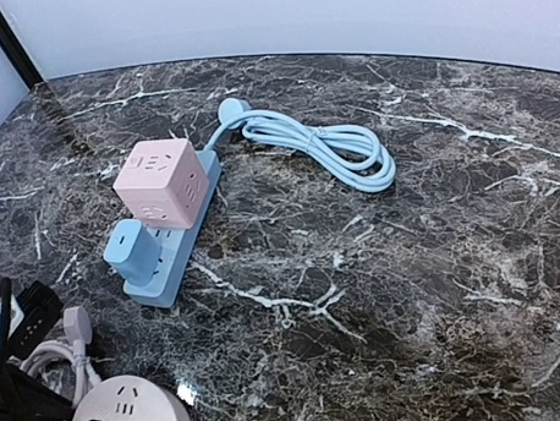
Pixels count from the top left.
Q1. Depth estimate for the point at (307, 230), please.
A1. Approx. 38.4 cm

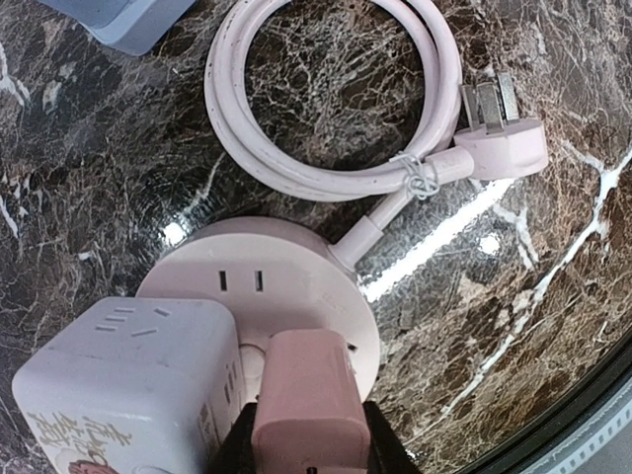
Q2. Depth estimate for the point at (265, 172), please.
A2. Approx. 12.7 cm

